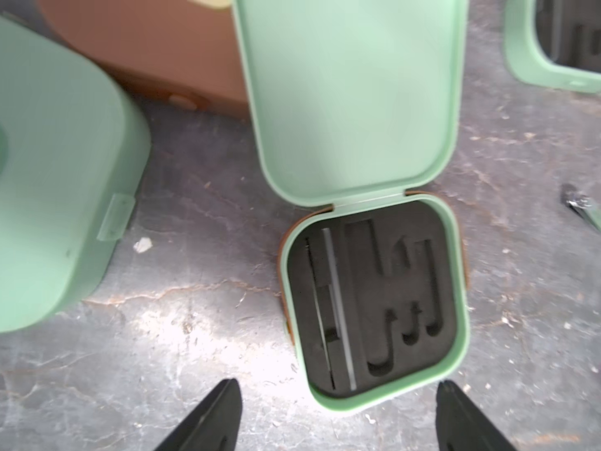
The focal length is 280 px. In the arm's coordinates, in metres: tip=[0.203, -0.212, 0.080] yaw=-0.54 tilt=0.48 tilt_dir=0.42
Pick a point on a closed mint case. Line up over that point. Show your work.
Closed mint case: pixel (31, 171)
Where the gripper would land: (304, 331)
Error right in the image ≈ -0.106 m
Error up in the image ≈ 0.074 m
Image right, in the arm's axes = (cos(yaw), sin(yaw)) = (cos(-0.54), sin(-0.54)) = (0.858, -0.514)
Image up, in the arm's axes = (-sin(yaw), cos(yaw)) = (0.514, 0.858)
Move = error right × image right + error up × image up = -0.106 × (0.858, -0.514) + 0.074 × (0.514, 0.858) = (-0.053, 0.118) m
Goal = tip + move = (0.203, -0.212) + (-0.053, 0.118) = (0.150, -0.094) m
Distance to move = √((-0.053)² + 0.118²) = 0.129 m
Lined up already (within 0.02 m)? 0.129 ≥ 0.02, so no
